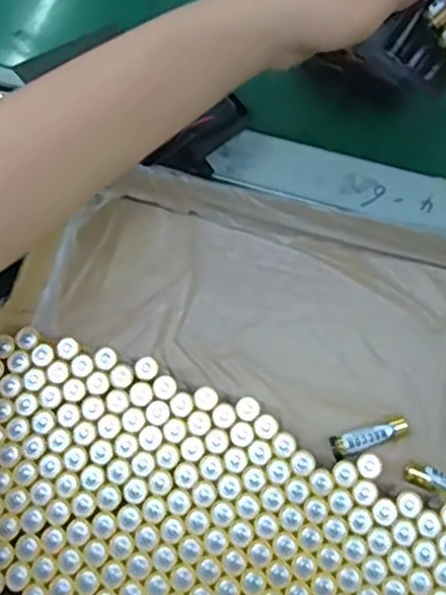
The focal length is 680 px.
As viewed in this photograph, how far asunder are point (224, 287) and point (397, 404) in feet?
0.44

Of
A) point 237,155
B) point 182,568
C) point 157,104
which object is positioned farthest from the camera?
point 237,155

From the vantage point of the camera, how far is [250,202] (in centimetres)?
42.9

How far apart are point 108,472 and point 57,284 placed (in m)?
0.14

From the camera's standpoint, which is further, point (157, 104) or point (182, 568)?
point (182, 568)

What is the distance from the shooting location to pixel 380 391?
436 millimetres

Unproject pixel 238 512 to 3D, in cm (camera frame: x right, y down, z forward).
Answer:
(1.0, 11.5, 39.4)

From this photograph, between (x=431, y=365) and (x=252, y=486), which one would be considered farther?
(x=431, y=365)

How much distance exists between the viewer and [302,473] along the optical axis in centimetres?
39.4

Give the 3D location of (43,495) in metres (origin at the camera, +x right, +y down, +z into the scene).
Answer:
(-0.099, 0.107, 0.410)

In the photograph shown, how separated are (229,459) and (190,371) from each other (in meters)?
0.08

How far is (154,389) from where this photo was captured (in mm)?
410

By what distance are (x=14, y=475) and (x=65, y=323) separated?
3.87 inches

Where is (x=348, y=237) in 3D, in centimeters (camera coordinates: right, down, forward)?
(8.0, -3.8, 42.7)

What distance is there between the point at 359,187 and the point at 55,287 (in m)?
0.22

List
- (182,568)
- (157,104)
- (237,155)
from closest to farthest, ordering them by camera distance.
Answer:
(157,104) < (182,568) < (237,155)

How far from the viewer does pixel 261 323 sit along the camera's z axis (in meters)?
0.46

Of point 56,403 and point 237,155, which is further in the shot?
point 237,155

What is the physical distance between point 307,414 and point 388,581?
10.4 centimetres

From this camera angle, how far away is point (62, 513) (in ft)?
1.33

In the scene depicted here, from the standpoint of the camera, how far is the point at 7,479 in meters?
0.41

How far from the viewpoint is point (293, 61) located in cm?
36.7

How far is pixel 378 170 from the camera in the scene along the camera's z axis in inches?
18.72
